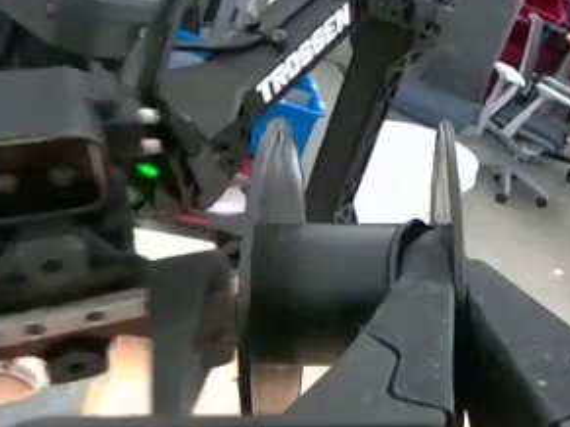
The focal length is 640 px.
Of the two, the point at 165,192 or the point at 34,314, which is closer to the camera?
the point at 34,314

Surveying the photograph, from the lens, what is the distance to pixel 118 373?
60.5 cm

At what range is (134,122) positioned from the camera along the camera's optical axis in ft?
0.786

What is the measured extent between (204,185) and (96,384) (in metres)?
0.303

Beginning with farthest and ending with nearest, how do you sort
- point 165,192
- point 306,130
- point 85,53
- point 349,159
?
point 306,130, point 349,159, point 165,192, point 85,53

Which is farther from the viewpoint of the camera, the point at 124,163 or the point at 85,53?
the point at 85,53

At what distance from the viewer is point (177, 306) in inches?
9.08

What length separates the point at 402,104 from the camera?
110.01 inches

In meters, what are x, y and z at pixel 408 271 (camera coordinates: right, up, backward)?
(0.019, -0.009, -0.096)

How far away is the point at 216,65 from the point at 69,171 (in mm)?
178

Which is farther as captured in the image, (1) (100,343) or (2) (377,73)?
(2) (377,73)

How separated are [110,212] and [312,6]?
233mm

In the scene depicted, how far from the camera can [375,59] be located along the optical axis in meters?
0.523

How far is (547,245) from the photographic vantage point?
3.253 meters

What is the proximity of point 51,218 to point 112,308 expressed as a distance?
0.040m

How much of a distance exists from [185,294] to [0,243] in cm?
6.9

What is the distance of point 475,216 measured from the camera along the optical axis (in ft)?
10.771

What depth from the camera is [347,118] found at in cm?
56.0

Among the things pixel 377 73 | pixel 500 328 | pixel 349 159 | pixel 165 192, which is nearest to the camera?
pixel 500 328

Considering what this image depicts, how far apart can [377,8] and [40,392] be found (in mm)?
372

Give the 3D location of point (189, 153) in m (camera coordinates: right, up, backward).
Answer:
(-0.047, 0.031, -0.337)

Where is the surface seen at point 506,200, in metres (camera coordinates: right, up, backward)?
(1.324, 0.074, -3.628)

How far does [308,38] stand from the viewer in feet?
1.355
